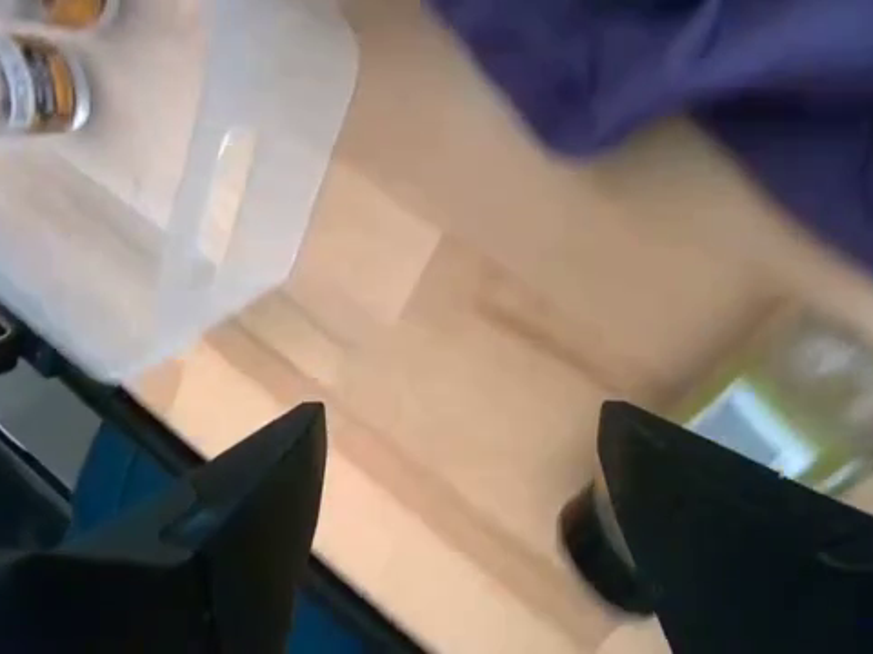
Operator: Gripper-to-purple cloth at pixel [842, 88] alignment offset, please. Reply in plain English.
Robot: I'd say 3.2 inches to the right and 2.3 inches up.
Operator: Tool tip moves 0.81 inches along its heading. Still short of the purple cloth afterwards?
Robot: yep
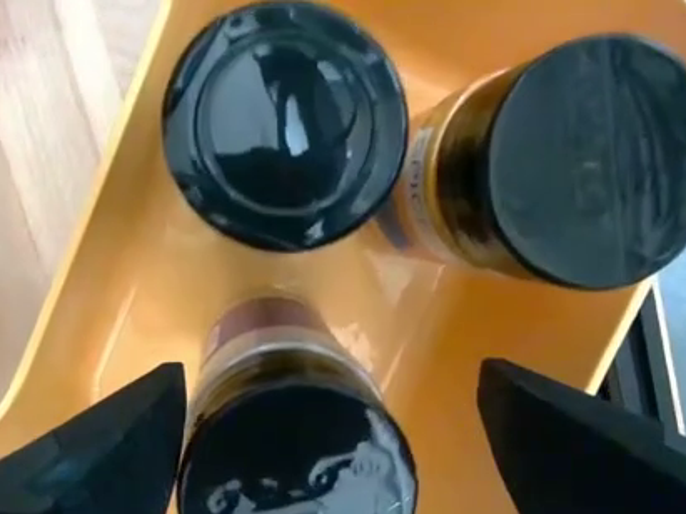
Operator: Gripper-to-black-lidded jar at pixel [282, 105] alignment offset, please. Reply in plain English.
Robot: I'd say 0.3 inches to the left and 2.1 inches up.
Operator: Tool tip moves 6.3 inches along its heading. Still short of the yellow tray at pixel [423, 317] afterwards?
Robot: nope
